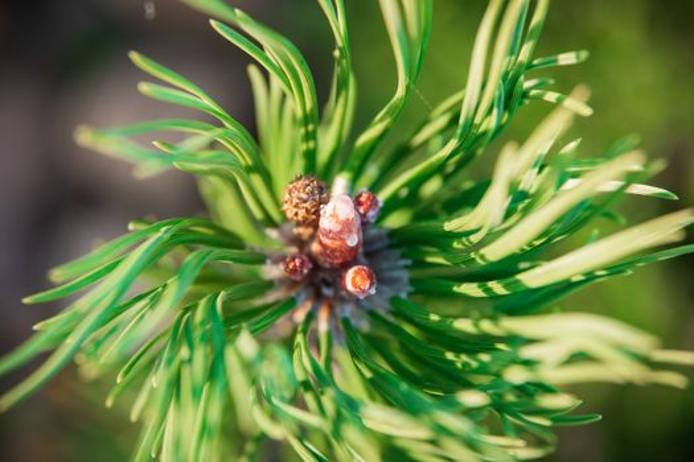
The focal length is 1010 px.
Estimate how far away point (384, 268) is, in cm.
13.6
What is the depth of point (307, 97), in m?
0.12
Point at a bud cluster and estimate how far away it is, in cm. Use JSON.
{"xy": [329, 236], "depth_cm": 12.5}
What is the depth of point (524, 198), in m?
0.12
